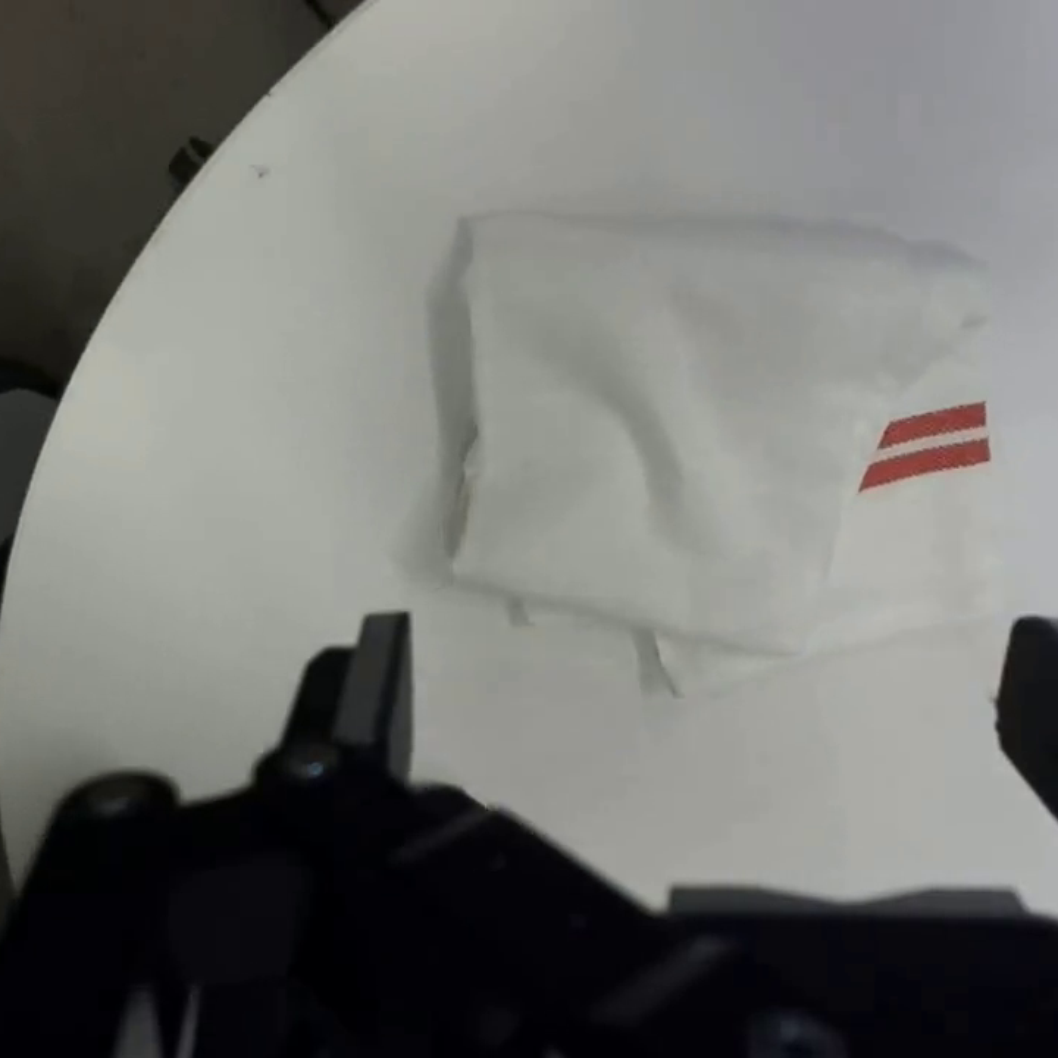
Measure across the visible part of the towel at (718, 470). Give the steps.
Physical span: about 17.0 cm
Endpoints: (712, 647), (727, 221)
Span in pixels = sqrt((727 - 712)^2 + (647 - 221)^2) = 426 px
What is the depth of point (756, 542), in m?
0.427
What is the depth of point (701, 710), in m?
0.467
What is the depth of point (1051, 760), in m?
0.148
